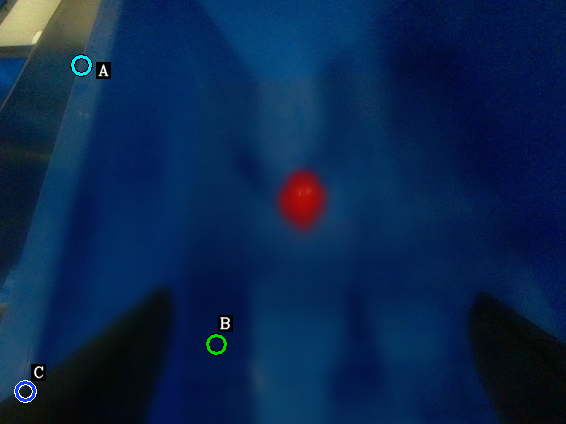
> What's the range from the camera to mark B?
291mm
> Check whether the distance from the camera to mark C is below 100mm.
yes
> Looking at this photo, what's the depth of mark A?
211mm
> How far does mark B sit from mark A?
222mm
